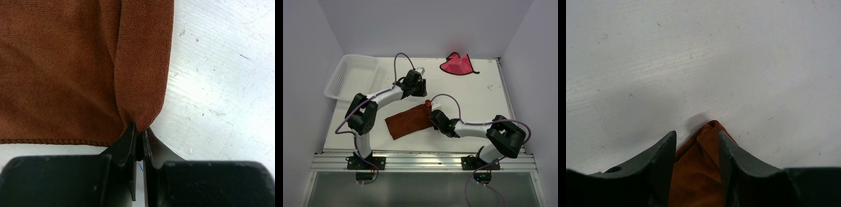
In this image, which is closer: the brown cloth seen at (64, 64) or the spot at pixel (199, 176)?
The spot at pixel (199, 176) is in front.

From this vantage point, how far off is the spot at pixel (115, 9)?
13.8 centimetres from the camera.

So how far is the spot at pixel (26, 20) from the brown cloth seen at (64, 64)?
4.5 centimetres

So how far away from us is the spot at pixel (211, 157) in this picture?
16.3 centimetres or so.

